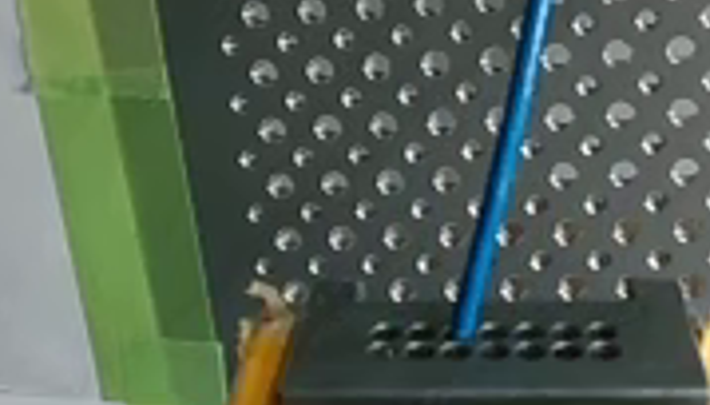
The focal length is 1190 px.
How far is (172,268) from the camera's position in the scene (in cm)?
44.3

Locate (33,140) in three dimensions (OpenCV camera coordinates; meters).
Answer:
(-0.114, -0.022, 0.442)

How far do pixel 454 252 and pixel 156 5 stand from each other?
13.1cm

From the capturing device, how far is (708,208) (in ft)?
1.25

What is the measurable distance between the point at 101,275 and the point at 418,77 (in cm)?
14.5

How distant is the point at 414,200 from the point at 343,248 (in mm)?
33

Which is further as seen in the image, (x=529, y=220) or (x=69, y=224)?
(x=69, y=224)

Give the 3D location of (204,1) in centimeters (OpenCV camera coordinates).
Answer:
(-5.0, -6.7, 40.8)

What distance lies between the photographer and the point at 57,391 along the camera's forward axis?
47.4 centimetres

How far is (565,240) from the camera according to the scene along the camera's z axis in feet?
1.32

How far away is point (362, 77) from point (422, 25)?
0.03 meters

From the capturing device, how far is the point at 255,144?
0.42m

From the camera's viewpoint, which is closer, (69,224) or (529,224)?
(529,224)

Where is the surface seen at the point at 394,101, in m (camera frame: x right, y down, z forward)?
(0.013, -0.034, 0.400)

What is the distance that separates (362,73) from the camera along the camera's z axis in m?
0.40

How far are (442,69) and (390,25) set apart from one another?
0.02 metres

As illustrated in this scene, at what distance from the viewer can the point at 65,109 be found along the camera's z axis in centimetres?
43.5

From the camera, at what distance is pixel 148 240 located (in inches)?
17.38

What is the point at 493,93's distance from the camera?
0.39 meters

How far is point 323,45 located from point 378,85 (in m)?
0.02
